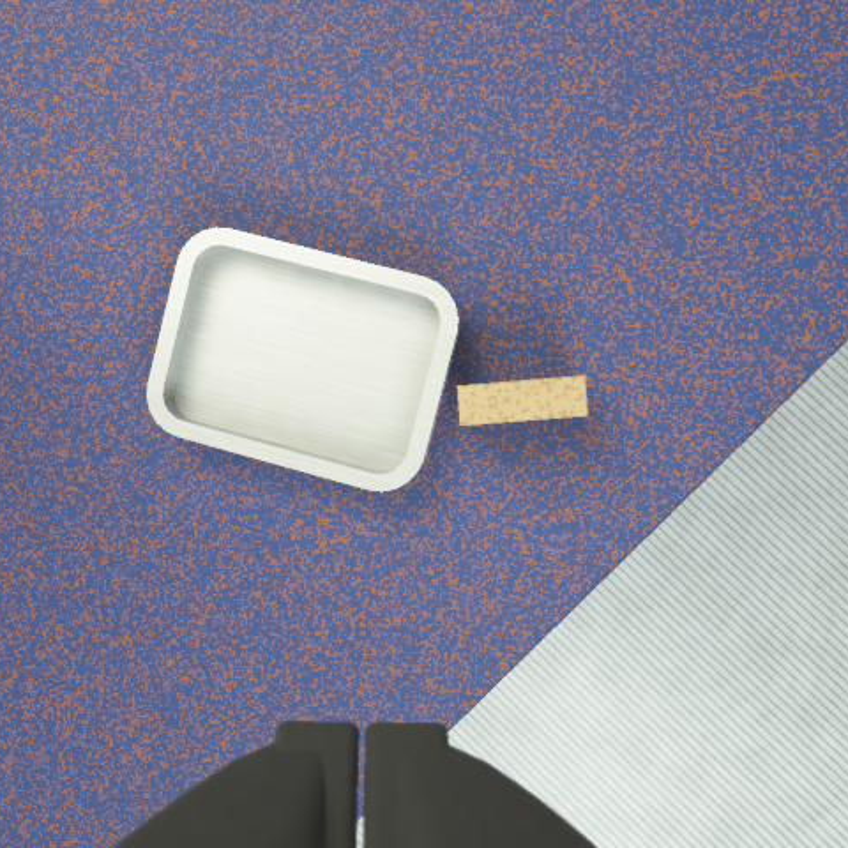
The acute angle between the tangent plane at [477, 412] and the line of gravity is 90 degrees.
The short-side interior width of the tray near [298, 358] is 3.4 inches.
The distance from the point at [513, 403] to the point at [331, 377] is 3.6 inches.
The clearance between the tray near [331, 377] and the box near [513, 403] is 0.3 inches.
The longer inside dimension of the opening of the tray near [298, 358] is 4.8 inches.
